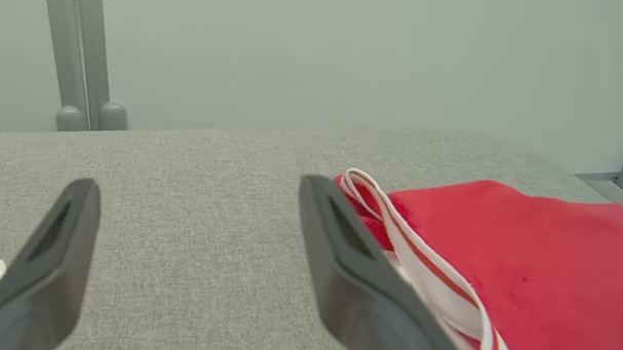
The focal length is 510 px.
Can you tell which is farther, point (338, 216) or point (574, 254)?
point (574, 254)

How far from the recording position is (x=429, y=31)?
0.791 m

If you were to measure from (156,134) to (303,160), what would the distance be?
11.8 centimetres

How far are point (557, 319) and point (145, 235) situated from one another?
0.662ft

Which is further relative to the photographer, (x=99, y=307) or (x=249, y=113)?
(x=249, y=113)

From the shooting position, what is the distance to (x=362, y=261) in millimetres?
92

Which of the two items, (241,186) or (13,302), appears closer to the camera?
(13,302)

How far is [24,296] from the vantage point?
0.070 m

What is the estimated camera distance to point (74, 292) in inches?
3.17

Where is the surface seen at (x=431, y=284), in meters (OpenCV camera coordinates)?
(0.050, 0.048, 0.242)

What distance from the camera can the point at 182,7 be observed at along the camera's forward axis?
0.652 metres

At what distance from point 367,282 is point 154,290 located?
189 mm

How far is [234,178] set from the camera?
35.3 cm

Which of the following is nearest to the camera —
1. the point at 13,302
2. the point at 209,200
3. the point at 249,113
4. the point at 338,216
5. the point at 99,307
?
the point at 13,302

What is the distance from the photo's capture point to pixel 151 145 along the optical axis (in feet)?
1.227

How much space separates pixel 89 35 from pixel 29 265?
638 mm

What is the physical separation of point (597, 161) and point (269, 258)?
0.958 metres

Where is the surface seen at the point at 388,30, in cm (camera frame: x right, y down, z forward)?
(10.6, -20.8, 76.8)

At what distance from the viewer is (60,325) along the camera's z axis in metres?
0.077

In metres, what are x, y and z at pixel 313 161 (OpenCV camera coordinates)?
(0.000, -0.010, 0.390)

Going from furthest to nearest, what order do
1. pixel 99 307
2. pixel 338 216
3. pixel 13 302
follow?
1. pixel 99 307
2. pixel 338 216
3. pixel 13 302

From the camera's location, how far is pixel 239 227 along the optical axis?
1.005ft

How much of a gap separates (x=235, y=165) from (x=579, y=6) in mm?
706
